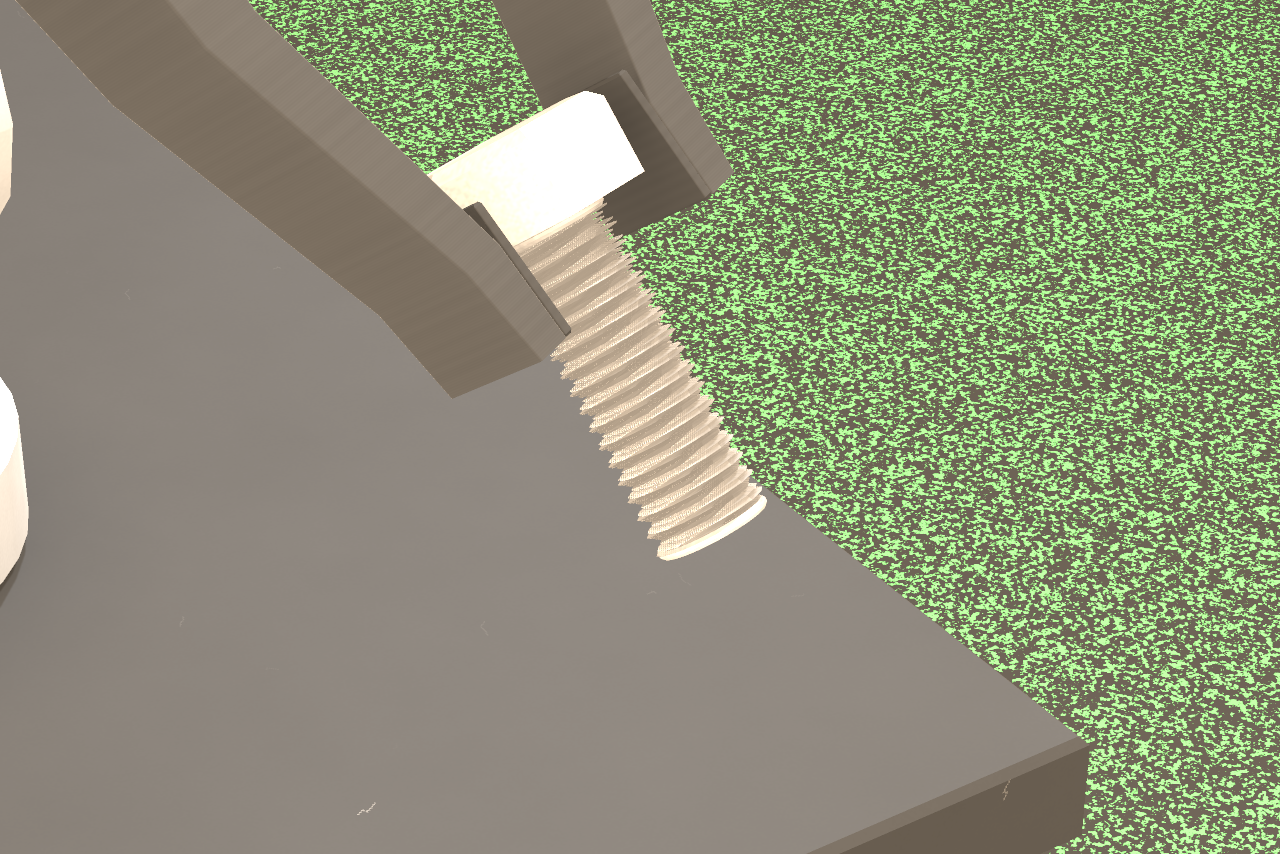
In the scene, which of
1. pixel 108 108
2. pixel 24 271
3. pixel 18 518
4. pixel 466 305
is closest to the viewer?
pixel 466 305

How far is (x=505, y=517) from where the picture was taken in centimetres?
85.2

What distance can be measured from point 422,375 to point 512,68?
7.216ft

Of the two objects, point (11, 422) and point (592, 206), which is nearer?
point (592, 206)

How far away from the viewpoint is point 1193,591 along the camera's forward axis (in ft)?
7.872

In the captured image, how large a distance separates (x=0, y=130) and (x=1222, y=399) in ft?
6.334

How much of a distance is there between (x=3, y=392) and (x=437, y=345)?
33.5cm

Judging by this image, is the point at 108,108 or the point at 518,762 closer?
the point at 518,762

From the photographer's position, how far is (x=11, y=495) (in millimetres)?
820

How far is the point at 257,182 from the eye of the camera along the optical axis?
1.677 feet

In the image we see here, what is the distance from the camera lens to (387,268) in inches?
20.36

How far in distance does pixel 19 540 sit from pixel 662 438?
0.332m

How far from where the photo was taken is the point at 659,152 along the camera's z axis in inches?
21.46

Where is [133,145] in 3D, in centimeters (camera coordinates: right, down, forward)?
(-14.9, -8.3, 101.8)

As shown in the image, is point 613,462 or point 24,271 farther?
point 24,271

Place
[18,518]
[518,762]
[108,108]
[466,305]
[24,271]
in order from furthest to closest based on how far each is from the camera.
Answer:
[108,108] > [24,271] > [18,518] > [518,762] > [466,305]

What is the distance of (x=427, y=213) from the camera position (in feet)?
1.669

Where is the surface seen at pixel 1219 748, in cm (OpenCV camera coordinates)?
(37.7, 20.9, 224.9)

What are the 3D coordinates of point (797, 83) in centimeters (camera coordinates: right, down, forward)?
(14.0, -30.4, 306.2)

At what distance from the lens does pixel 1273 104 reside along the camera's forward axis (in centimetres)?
303.0

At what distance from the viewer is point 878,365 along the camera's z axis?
8.709 ft

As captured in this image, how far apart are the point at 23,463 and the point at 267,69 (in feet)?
1.191

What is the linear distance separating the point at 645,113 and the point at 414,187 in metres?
0.050
